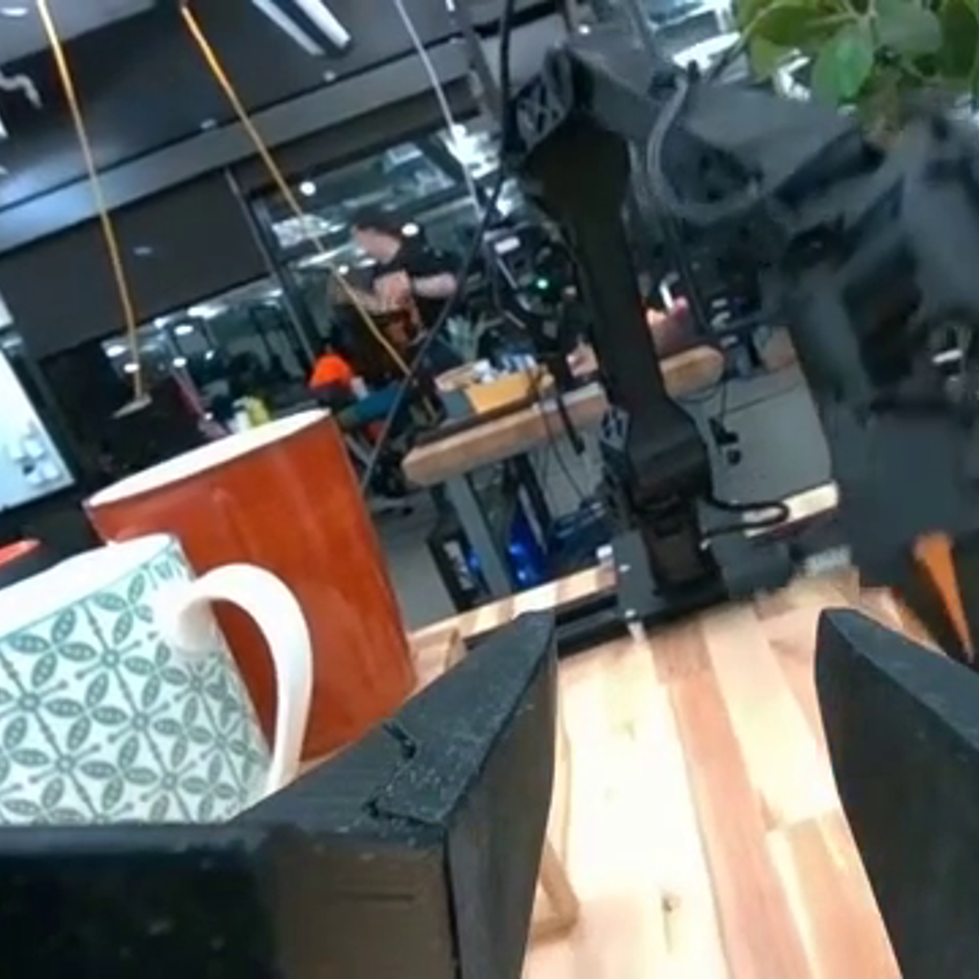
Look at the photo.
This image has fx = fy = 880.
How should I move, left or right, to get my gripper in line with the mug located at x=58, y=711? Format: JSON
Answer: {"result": "left"}
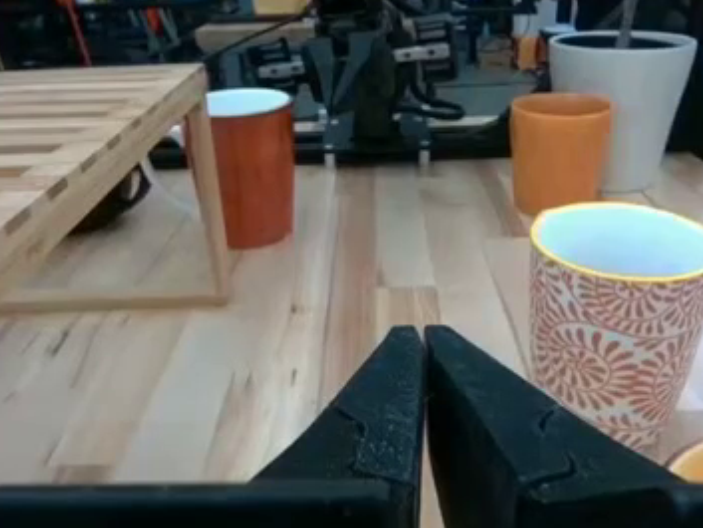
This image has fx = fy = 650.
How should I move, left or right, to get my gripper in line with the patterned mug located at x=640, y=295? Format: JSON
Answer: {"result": "right"}
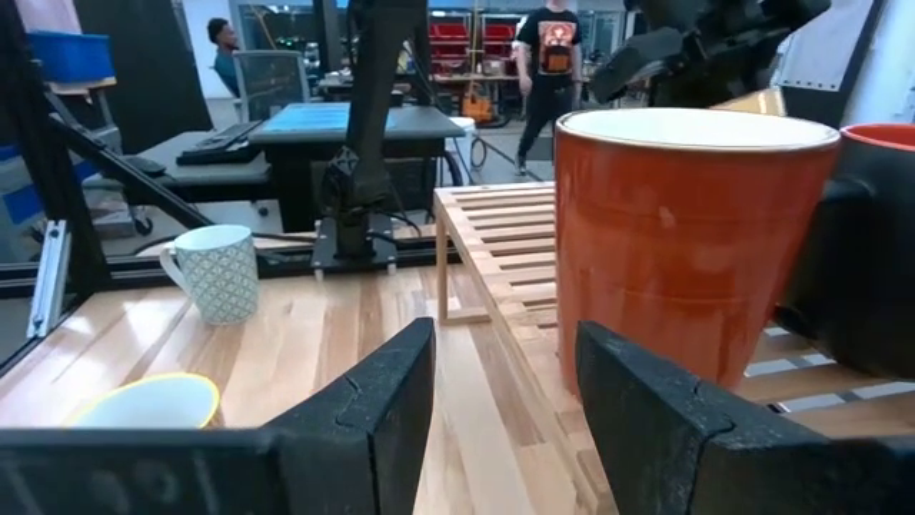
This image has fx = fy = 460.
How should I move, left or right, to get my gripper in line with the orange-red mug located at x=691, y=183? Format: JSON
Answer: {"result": "right"}
